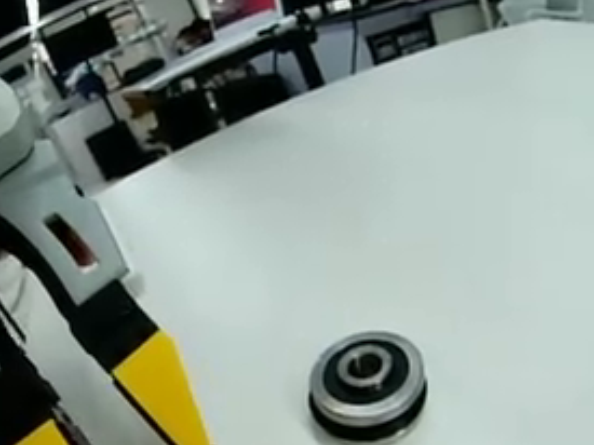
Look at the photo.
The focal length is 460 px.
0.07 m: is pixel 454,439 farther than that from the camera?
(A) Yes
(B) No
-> A
